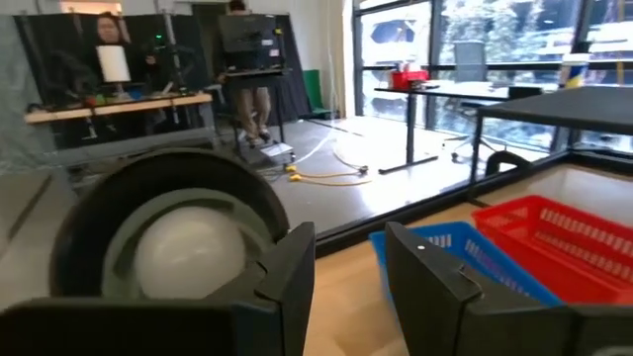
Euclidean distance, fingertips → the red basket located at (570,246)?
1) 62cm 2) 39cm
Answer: 2
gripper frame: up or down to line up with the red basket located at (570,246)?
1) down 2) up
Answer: 1
